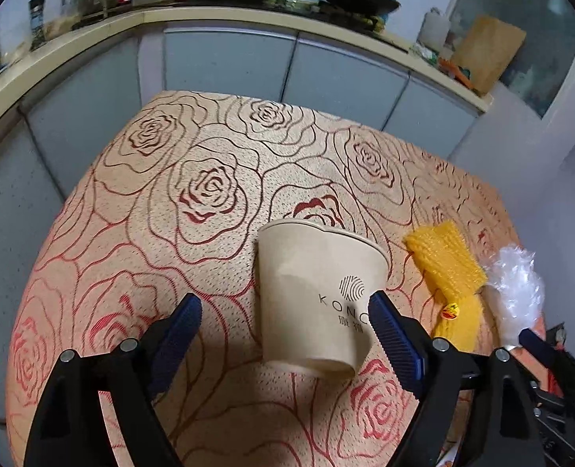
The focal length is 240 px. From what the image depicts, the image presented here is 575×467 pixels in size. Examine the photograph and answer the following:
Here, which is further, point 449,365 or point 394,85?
point 394,85

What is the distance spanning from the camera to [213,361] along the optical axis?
0.13 meters

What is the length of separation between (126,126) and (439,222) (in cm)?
38.9

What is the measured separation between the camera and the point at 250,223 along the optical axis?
187mm

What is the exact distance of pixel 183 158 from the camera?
0.21 m

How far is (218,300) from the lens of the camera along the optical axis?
150mm

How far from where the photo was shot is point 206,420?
10.5cm

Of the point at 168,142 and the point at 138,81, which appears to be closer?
the point at 168,142

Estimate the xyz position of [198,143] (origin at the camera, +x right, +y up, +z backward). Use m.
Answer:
(-0.091, 0.092, -0.226)

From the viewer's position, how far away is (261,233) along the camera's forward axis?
16.1 cm

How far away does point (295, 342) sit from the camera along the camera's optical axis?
112mm

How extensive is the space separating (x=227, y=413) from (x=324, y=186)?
203 mm

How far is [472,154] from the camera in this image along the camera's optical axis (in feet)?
2.33

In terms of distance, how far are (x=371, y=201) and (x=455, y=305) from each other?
0.13 metres

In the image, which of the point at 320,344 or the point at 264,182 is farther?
the point at 264,182

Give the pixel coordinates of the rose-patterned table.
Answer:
[208,217]

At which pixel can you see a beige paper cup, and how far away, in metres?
(314, 300), 0.124 metres

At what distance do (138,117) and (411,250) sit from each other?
0.34m

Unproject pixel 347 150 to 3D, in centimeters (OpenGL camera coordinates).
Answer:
(7.2, 9.9, -27.5)
